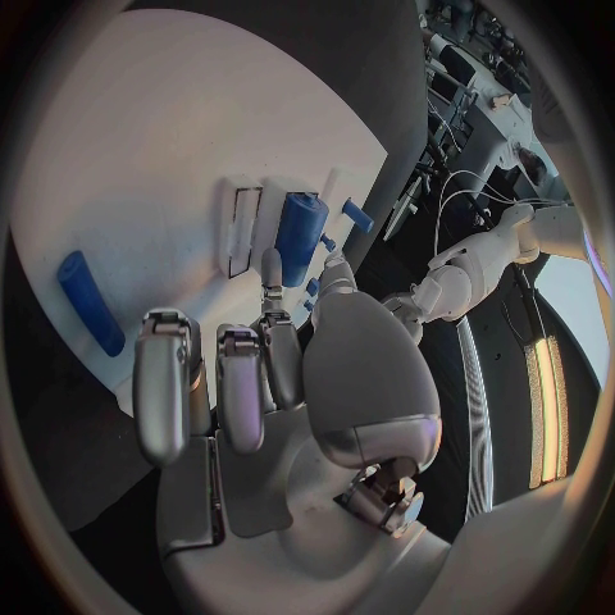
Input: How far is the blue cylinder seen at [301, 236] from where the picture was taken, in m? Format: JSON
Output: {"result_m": 0.115}
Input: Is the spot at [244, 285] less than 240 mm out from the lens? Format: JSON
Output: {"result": true}
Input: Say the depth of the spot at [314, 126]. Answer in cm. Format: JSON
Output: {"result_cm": 10.1}
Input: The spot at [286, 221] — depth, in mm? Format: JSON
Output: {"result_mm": 110}
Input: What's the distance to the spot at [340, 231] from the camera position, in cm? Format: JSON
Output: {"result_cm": 26.3}
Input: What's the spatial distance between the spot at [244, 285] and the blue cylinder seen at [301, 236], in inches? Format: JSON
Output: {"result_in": 2.9}
